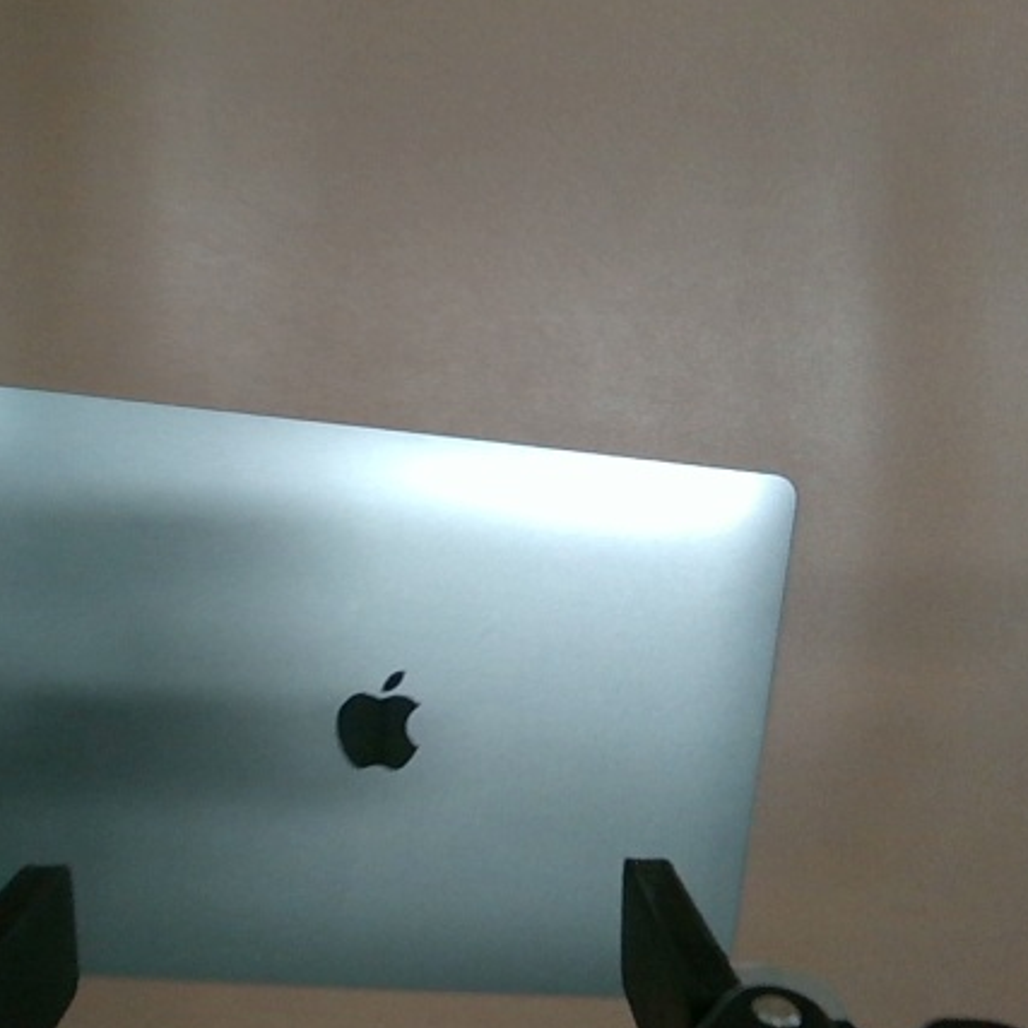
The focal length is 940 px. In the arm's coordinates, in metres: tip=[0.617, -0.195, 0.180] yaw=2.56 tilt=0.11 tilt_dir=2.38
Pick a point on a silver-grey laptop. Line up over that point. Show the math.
Silver-grey laptop: pixel (343, 699)
Where the gripper would land: (331, 647)
Gap right in the image ~ 0.004 m
Gap up in the image ~ -0.020 m
Image right, in the arm's axes = (cos(yaw), sin(yaw)) = (cos(2.56), sin(2.56)) = (-0.836, 0.549)
Image up, in the arm's axes = (-sin(yaw), cos(yaw)) = (-0.549, -0.836)
Move = gap right * image right + gap up * image up = 0.004 * (-0.836, 0.549) + (-0.020) * (-0.549, -0.836) = (0.008, 0.019) m
Goal = tip + move = (0.617, -0.195) + (0.008, 0.019) = (0.625, -0.176) m
Distance to move = sqrt(0.008**2 + 0.019**2) = 0.021 m
Lined up before moving (within 0.02 m)? 0.021 >= 0.02, so no
